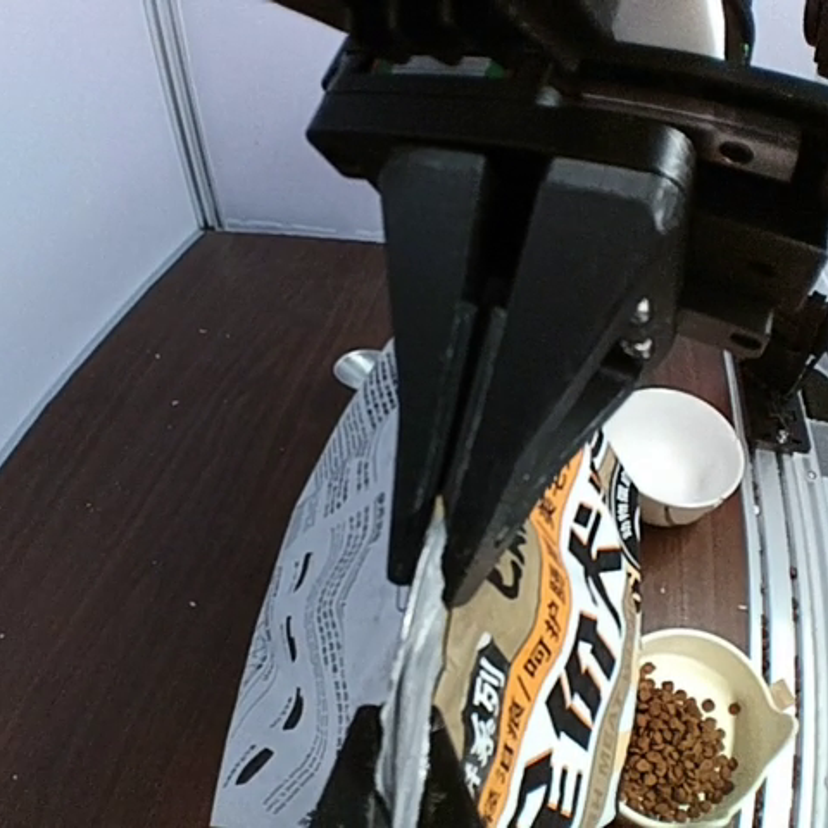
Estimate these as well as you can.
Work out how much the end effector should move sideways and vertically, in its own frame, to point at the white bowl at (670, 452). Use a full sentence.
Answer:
The gripper should go 22.9 centimeters to the right and 11.3 centimeters down.
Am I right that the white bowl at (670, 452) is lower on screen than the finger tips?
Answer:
No.
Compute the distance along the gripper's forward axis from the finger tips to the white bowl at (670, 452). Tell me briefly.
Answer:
Around 34.0 centimeters to go.
